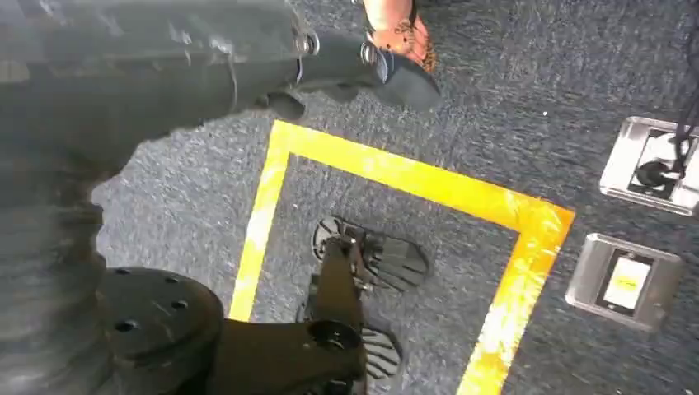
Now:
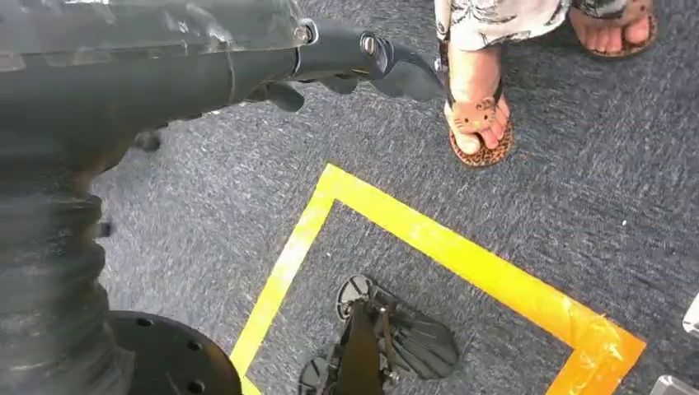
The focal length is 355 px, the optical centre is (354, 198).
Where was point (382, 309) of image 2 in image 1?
[353, 241]
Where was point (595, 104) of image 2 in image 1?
[505, 9]
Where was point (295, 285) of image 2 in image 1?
[271, 241]
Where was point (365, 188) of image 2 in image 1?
[315, 135]
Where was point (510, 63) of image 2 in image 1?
out of view
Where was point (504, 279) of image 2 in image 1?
[454, 188]
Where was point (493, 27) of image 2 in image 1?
out of view
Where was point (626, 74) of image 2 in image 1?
out of view
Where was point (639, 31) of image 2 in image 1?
out of view
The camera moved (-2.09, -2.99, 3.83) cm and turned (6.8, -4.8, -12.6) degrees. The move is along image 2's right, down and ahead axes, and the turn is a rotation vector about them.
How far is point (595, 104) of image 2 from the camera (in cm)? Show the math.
Same point in image 1: (505, 9)
Lens distortion: small
Without the rotation = (505, 9) rotated by (-6.8, 4.8, 12.6) degrees = (566, 93)
Parallax in x = 566 - 595 = -29 px
Pixels from centre = 566 - 354 = 212 px
Depth = (focal length · move right - pixels from centre · move ahead) / parallax = (355 · (-2.09) - 212 · 3.83) / (-29) = (-741.95 - 811.96) / (-29) = -1553.91 / (-29) = 53.6 cm
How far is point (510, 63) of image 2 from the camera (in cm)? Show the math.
Same point in image 1: out of view, so can't triangulate
Depth by eye ≈ 61.6 cm
